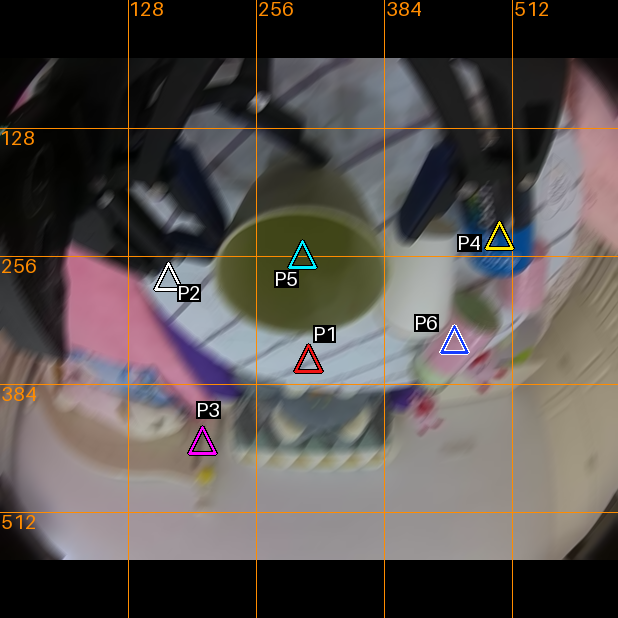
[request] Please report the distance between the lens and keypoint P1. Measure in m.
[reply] about 0.332 metres
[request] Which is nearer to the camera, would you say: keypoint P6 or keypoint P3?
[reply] keypoint P6
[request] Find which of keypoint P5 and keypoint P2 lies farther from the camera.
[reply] keypoint P2
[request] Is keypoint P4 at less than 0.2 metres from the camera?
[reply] yep
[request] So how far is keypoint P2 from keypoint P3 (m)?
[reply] about 1.027 metres
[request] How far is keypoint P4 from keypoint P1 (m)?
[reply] about 0.279 metres
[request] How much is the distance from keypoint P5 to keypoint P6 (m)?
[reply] about 0.184 metres
